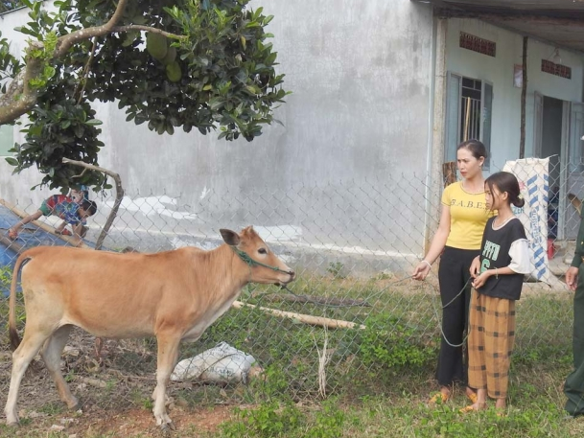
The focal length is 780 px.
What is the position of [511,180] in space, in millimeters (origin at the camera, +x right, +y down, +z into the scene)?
(1395, -244, 4893)

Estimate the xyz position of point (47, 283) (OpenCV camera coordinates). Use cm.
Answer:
(-154, 41, 494)

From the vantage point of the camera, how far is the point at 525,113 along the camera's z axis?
1174 cm

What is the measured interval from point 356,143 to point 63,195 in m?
4.55

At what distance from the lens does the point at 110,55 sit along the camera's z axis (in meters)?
6.85

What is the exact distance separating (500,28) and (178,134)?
4.91 m

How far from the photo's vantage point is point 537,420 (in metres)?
4.83

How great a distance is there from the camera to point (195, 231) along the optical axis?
1154 centimetres

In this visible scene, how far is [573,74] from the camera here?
13176 millimetres

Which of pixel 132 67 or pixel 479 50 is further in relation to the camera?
pixel 479 50

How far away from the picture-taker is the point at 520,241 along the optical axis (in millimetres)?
4819

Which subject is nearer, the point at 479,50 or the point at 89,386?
the point at 89,386

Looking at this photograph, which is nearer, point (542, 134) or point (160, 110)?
point (160, 110)

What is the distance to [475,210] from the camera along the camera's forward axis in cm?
518

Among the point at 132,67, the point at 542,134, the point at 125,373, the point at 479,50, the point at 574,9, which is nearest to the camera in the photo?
the point at 125,373

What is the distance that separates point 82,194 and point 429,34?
4717mm

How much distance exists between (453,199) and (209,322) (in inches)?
72.9

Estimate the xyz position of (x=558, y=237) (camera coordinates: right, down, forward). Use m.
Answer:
(4.21, 0.29, 12.15)

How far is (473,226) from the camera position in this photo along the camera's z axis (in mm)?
5228

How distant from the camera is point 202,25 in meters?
6.10

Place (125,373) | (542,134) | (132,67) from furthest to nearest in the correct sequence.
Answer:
(542,134) > (132,67) > (125,373)

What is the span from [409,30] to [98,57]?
4405mm

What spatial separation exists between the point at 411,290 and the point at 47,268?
4465mm
